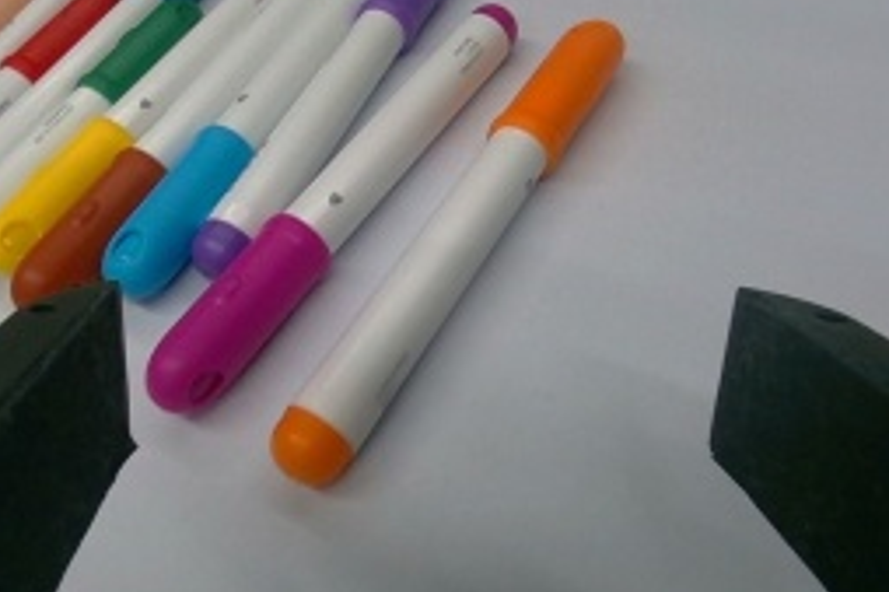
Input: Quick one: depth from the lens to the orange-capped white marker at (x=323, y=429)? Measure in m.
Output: 0.138
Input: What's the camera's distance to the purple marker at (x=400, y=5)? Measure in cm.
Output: 21.6
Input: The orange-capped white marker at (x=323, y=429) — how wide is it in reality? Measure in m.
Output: 0.013
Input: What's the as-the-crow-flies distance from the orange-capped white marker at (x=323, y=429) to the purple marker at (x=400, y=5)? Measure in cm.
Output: 13.2
